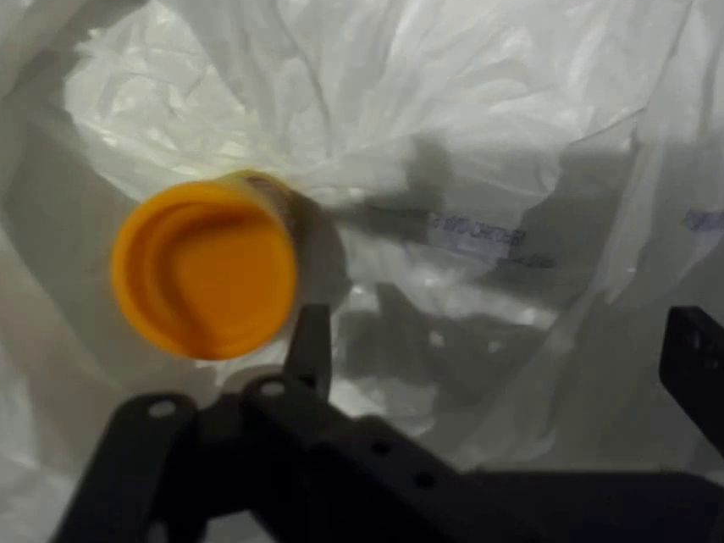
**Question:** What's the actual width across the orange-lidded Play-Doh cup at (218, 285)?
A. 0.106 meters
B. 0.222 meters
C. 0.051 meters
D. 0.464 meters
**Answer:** C

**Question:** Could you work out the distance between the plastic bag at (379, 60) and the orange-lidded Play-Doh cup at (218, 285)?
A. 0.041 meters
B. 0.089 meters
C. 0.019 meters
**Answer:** B

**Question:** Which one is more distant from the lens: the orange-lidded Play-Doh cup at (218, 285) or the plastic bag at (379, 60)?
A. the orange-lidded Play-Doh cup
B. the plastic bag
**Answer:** B

